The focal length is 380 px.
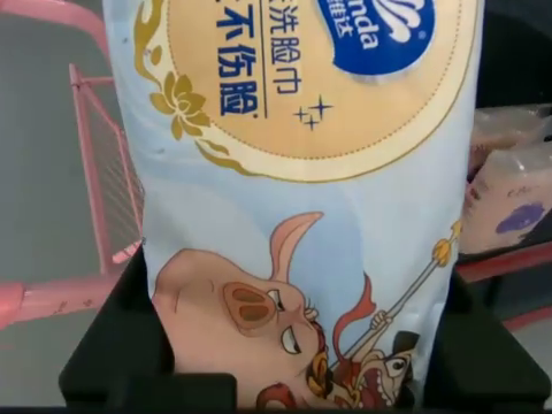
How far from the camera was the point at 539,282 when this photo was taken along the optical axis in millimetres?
1207

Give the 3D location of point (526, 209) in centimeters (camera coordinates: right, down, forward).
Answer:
(39.1, 0.5, 62.4)

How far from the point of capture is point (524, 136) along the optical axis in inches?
23.59

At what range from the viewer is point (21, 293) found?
8.41 inches

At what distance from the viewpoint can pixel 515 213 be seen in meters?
0.620

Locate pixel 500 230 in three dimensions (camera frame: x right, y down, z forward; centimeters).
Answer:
(36.5, 3.9, 64.6)

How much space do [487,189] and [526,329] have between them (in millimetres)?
793

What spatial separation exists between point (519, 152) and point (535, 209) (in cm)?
12.1

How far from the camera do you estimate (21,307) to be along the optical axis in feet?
0.689

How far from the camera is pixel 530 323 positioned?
117.0 centimetres

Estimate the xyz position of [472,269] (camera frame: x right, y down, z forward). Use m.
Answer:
(0.341, 0.110, 0.688)

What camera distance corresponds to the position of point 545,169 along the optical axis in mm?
574

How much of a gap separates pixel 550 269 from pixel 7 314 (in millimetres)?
1424

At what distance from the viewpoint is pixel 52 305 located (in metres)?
0.220

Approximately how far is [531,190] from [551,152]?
2.37 inches

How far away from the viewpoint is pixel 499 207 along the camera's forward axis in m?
0.606
